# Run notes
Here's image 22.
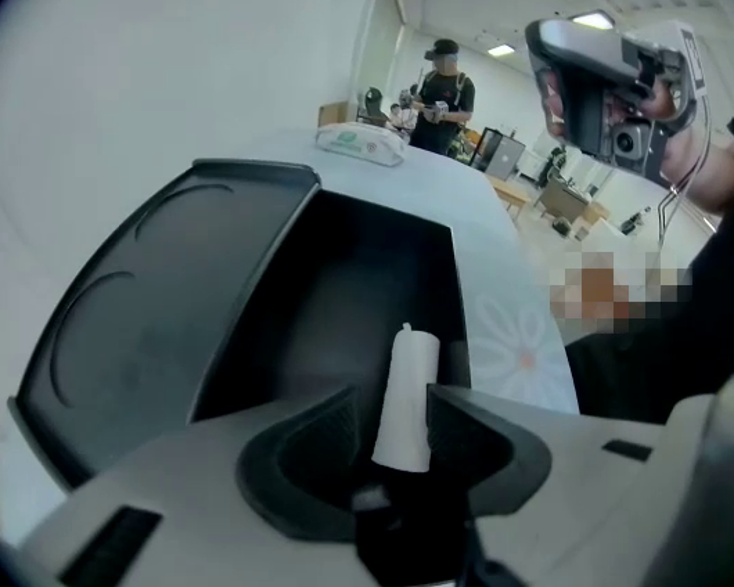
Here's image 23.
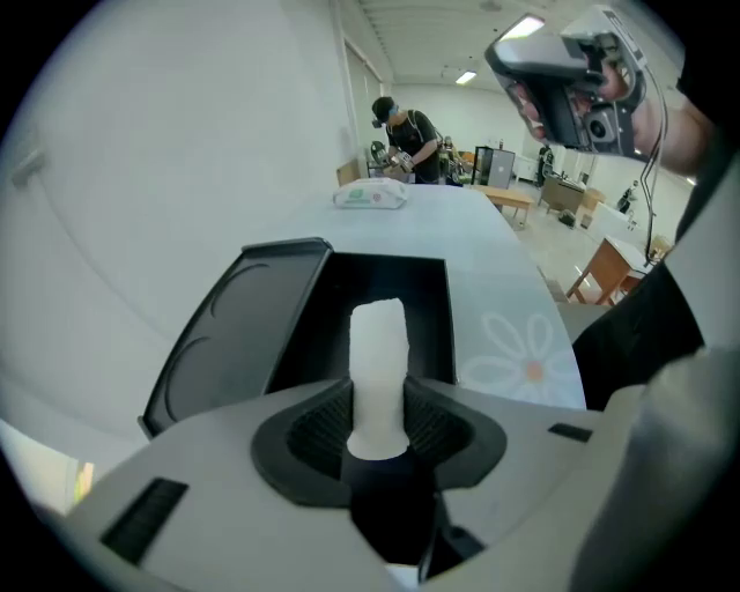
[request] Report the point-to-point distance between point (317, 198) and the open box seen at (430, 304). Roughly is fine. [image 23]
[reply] ~0.5 meters
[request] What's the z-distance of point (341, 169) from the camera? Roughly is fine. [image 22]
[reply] It's roughly 0.3 meters from the lens.
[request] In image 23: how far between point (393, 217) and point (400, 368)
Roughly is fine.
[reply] I'd say 0.3 meters.
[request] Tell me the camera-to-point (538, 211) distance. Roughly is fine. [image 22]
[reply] That's 2.5 meters.
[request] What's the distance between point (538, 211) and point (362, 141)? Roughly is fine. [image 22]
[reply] Straight line: 3.6 meters.
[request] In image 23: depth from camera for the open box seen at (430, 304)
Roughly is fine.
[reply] The depth is 0.2 meters.
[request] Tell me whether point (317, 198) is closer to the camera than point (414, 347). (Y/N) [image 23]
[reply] N.
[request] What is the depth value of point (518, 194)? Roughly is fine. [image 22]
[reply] Its depth is about 2.0 meters.
